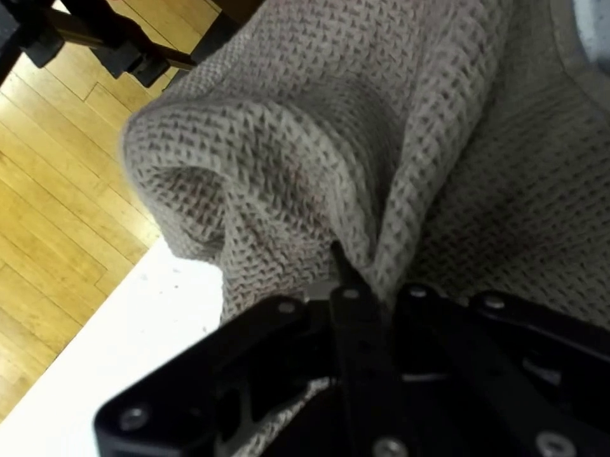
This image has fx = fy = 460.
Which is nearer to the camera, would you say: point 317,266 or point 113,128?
Point 317,266

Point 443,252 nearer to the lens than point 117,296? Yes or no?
Yes

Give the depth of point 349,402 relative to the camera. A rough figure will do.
81 millimeters

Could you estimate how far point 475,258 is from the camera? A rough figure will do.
154 millimeters

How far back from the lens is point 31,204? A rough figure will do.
1079 millimeters

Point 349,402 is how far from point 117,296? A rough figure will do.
146 millimeters

